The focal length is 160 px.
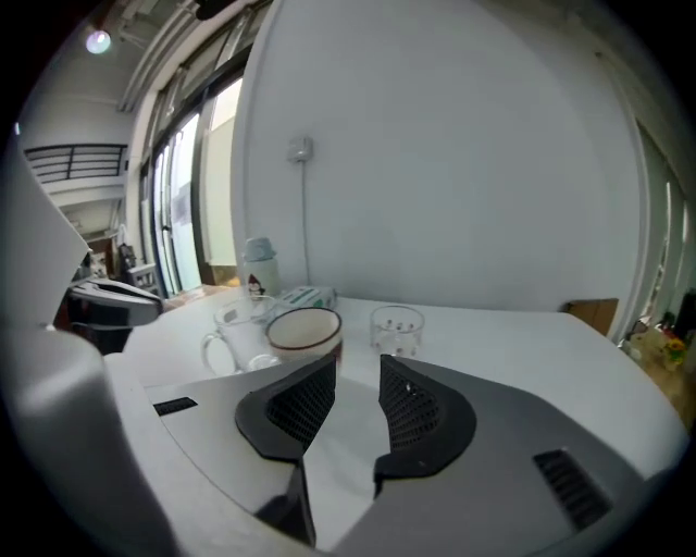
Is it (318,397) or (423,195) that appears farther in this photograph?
(423,195)

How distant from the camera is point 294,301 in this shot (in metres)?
0.316

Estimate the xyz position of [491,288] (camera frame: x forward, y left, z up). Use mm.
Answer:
(432, -443, -38)

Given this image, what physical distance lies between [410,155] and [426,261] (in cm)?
32.5

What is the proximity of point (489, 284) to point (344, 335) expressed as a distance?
0.478 m

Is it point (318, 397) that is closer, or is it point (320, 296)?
point (318, 397)

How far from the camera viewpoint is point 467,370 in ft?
0.615

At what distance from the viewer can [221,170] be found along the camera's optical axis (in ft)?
3.234

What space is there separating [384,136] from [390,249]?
0.357 meters

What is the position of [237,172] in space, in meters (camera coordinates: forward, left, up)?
(0.550, 0.493, 0.450)

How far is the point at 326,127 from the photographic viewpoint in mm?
442

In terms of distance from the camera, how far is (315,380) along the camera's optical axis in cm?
8.2

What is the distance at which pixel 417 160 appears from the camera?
1.324 feet

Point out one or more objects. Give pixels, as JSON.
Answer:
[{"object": "clear tumbler", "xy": [396, 326]}, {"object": "clear glass mug", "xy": [235, 336]}]

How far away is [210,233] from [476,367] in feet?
6.094

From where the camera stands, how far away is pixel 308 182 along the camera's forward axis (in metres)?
0.514

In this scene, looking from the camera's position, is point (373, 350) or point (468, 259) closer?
point (373, 350)

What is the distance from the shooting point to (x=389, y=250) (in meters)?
0.496
